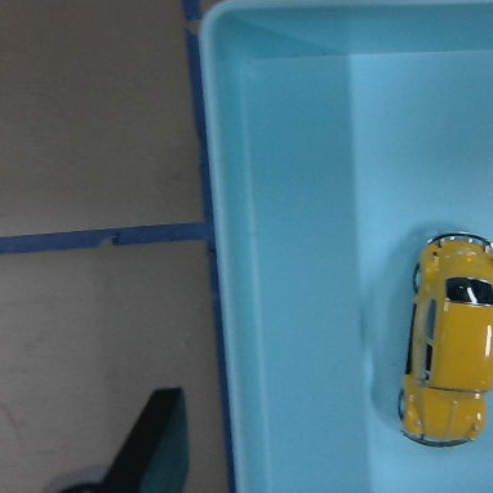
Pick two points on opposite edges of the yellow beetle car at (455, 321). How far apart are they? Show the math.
Physical span ≈ 12.4 cm
Edge pixels: (440, 446), (467, 233)
Span in the image = √((467 − 440)² + (446 − 233)²) = 215 px
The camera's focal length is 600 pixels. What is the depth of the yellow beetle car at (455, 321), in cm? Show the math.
Distance = focal length × physical span ÷ span in the image = 600 × 12.4 ÷ 215 = 34.6 cm
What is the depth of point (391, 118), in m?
0.344
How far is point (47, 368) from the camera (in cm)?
34.7
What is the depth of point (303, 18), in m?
0.258
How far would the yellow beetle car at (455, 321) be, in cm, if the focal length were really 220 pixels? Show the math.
Distance = focal length × physical span ÷ span in the image = 220 × 12.4 ÷ 215 = 12.7 cm
